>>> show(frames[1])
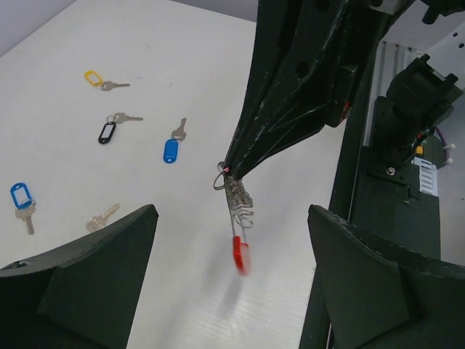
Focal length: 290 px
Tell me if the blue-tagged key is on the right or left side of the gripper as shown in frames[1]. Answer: left
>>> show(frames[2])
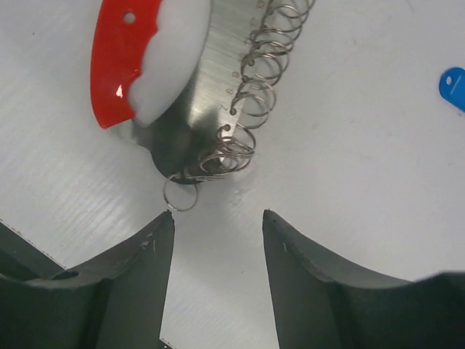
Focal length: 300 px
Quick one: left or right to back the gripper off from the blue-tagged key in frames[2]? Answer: left
